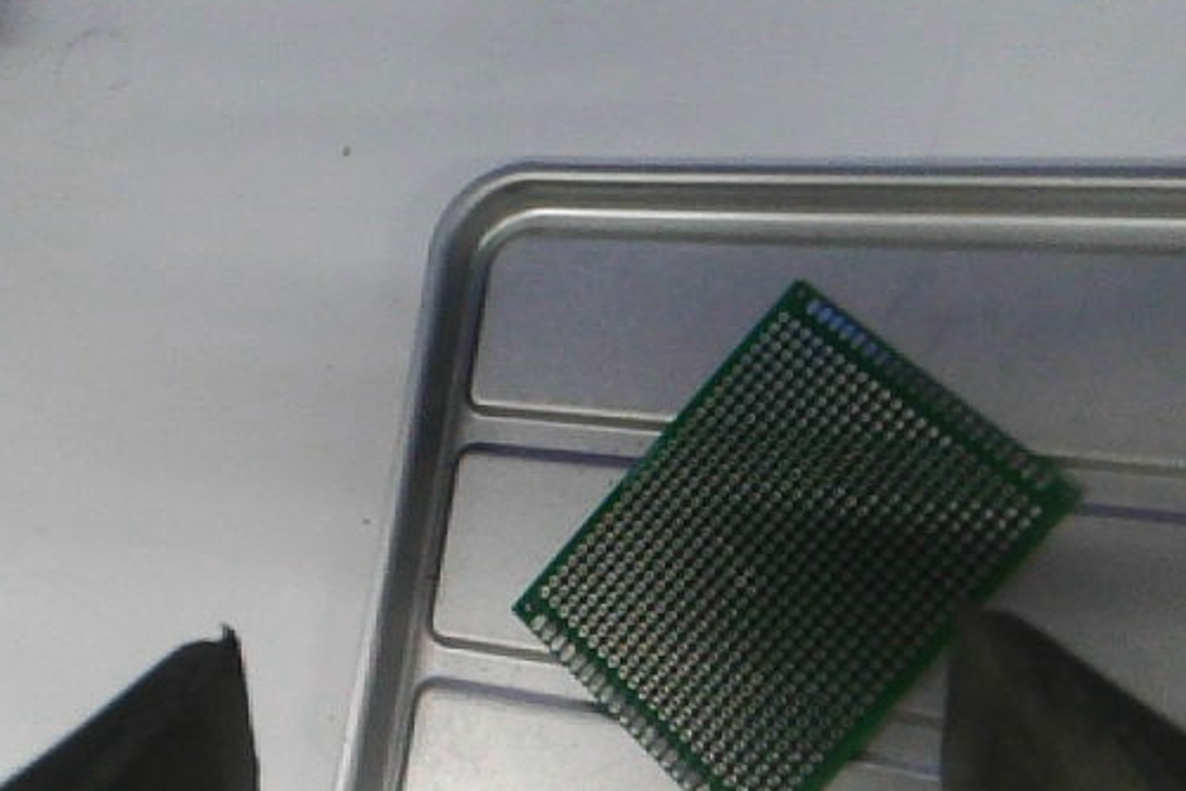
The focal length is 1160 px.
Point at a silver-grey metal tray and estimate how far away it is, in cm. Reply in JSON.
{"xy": [1142, 320], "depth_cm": 19.6}
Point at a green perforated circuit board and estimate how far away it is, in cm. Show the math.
Location: (775, 574)
Opposite edges: (635, 736), (939, 386)
Size in pixels = sqrt((939 - 635)**2 + (736 - 386)**2) = 464 px
Physical size ~ 8.1 cm
Depth = focal length * physical size / size in pixels = 1160 * 8.1 / 464 = 20.2 cm
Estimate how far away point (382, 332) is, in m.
0.24
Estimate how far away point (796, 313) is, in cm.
21.3
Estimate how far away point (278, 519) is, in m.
0.24
